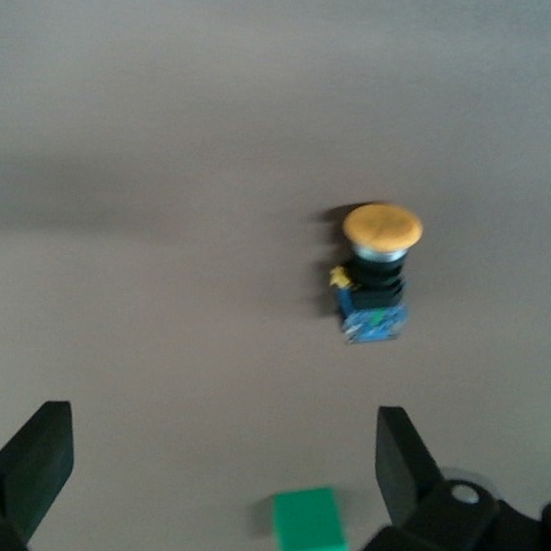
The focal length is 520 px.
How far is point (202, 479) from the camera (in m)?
0.395
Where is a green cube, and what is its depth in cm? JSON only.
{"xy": [308, 527], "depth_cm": 40.0}
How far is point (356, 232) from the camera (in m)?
0.265
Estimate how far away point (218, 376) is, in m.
0.338
